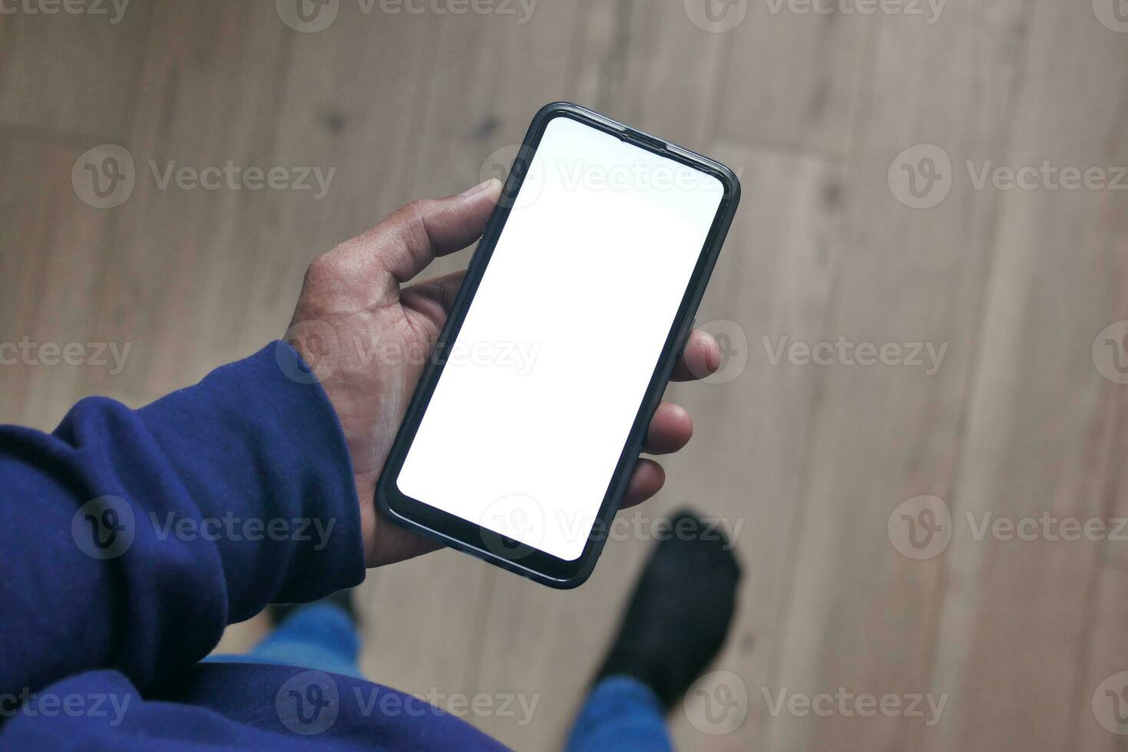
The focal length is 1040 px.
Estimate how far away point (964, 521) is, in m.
0.46
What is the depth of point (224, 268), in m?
0.47
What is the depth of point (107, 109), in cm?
47.5
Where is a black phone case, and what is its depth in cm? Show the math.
Location: (650, 400)
Edges: (474, 552), (653, 136)
Apparent span = √((653 − 474)² + (552 − 136)²) = 453 px
True span ≈ 15.3 cm
Distance from the camera = focal length × true span ÷ apparent span = 1040 × 15.3 ÷ 453 = 35.1 cm
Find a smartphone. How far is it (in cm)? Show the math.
Location: (558, 346)
Edges: (474, 552), (646, 136)
Apparent span = √((646 − 474)² + (552 − 136)²) = 450 px
True span ≈ 15.4 cm
Distance from the camera = focal length × true span ÷ apparent span = 1040 × 15.4 ÷ 450 = 35.6 cm
